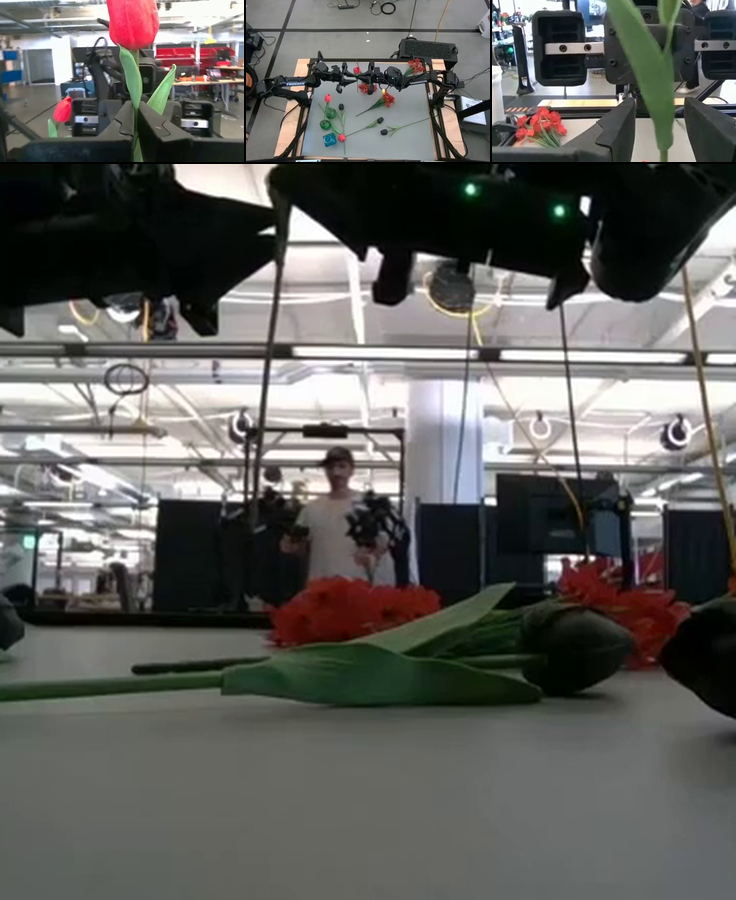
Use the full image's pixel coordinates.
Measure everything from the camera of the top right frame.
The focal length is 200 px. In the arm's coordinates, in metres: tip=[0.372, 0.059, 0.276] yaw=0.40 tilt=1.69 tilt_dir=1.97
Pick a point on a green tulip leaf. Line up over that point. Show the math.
Green tulip leaf: at (650, 79)
Spot straight below the gripper: (660, 109)
Offset right in the image ≈ -0.006 m
Offset up in the image ≈ -0.007 m (measured in the arm's xy plane; from this camera angle, the point appears above the landing spot)
Image right, in the arm's axes = (cos(yaw), sin(yaw)) = (cos(0.40), sin(0.40)) = (0.921, 0.389)
Image up, in the arm's axes = (-sin(yaw), cos(yaw)) = (-0.389, 0.921)
Move = offset right × image right + offset up × image up = -0.006 × (0.921, 0.389) + (-0.007) × (-0.389, 0.921) = (-0.003, -0.009) m
Target = tip + move = (0.372, 0.059) + (-0.003, -0.009) = (0.369, 0.050) m
Length of the move = √((-0.003)² + (-0.009)²) = 0.009 m
Lined up to begin with (within 0.02 m)? 0.009 < 0.02, so yes
